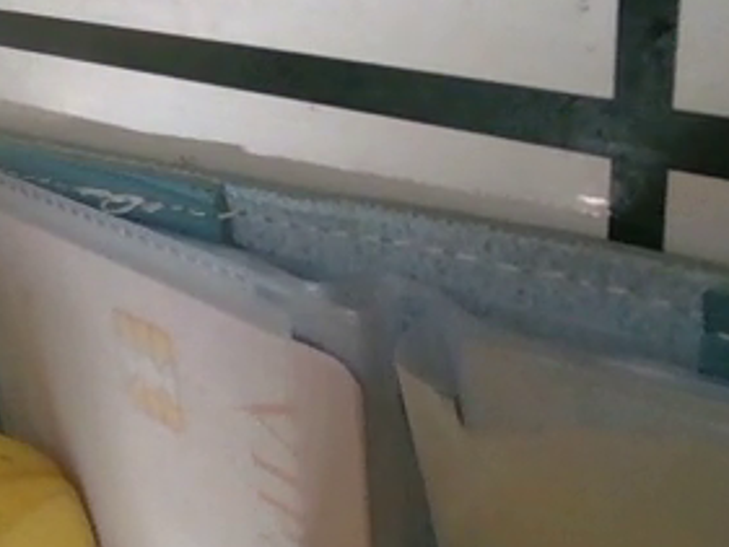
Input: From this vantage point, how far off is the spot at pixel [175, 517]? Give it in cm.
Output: 10.5 centimeters
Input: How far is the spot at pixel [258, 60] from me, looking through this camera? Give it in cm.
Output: 8.4 centimeters
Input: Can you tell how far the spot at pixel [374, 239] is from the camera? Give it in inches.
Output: 3.2 inches
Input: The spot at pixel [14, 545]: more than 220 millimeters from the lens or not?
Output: Nope
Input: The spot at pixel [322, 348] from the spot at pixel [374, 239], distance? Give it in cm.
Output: 0.9 centimeters
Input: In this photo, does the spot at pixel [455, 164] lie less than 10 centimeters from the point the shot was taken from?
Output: Yep
